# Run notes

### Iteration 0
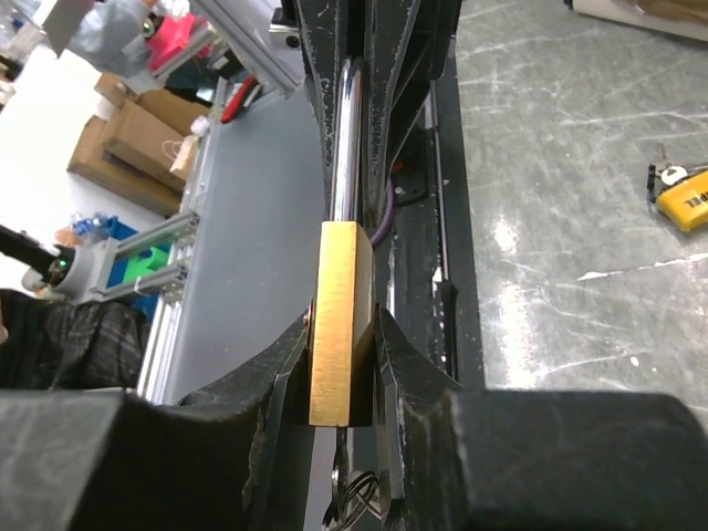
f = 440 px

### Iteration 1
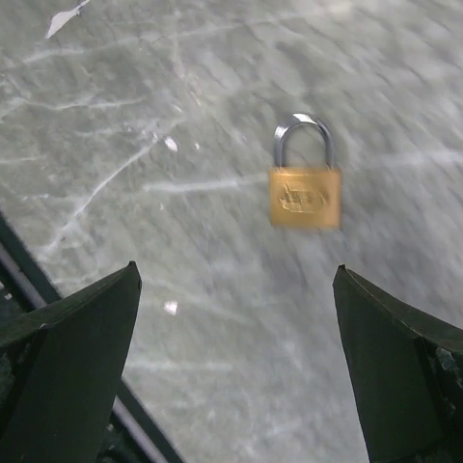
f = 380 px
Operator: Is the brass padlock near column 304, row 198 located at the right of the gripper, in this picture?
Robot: Yes.

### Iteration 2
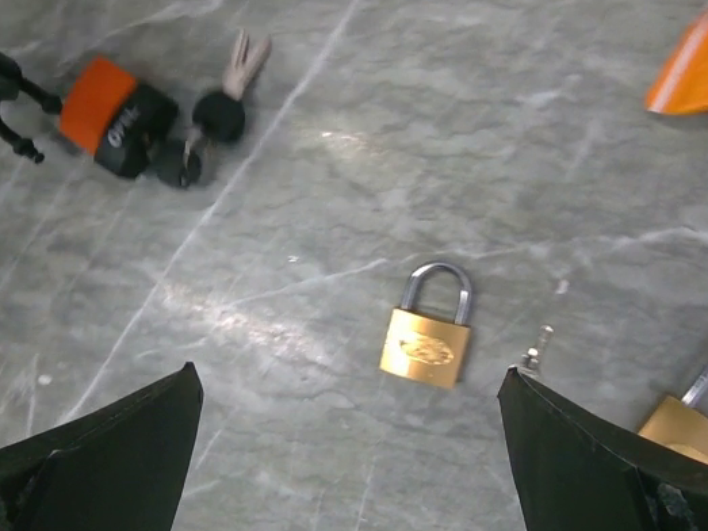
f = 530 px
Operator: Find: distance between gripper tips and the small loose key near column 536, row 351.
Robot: Roughly 5.2 in.
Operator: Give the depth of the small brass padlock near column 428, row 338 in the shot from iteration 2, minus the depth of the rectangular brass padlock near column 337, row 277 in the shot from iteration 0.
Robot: 5.7 in.

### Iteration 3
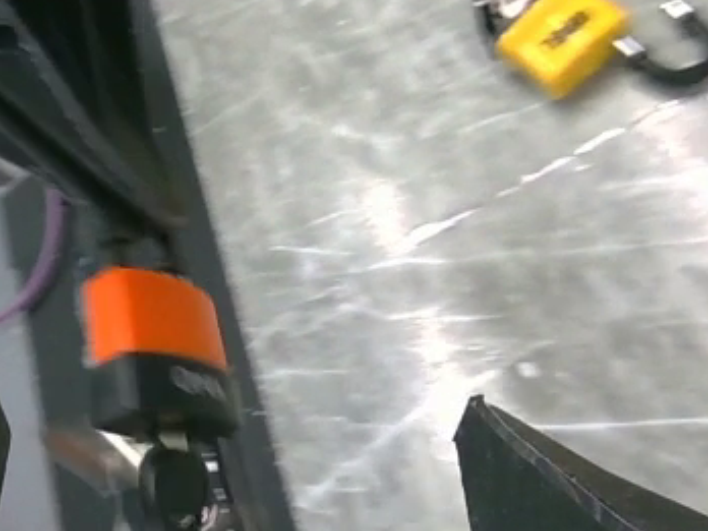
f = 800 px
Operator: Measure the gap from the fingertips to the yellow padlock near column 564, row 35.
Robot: Roughly 11.5 in.
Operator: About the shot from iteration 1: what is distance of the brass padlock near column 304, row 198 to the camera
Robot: Roughly 8.0 in.
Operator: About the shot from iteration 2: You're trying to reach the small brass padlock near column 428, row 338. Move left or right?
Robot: Right.
